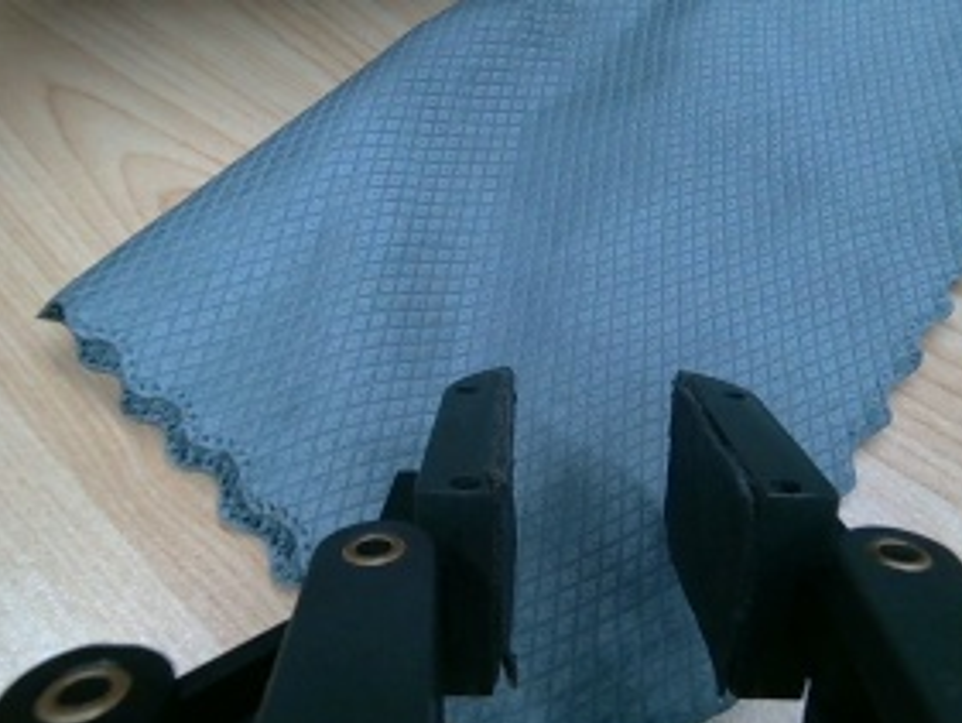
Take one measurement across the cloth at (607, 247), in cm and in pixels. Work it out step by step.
True span: about 12.0 cm
Opposite edges: (345, 86), (885, 418)
Apparent span = sqrt((885 - 345)^2 + (418 - 86)^2) = 634 px
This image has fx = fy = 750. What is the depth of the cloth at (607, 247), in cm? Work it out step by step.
Depth = focal length * true span / apparent span = 750 * 12.0 / 634 = 14.2 cm
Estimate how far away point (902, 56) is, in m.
0.17
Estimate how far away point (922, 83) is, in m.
0.17
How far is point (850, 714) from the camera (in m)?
0.06
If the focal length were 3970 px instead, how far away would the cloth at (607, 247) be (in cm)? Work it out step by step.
Depth = focal length * true span / apparent span = 3970 * 12.0 / 634 = 75.1 cm
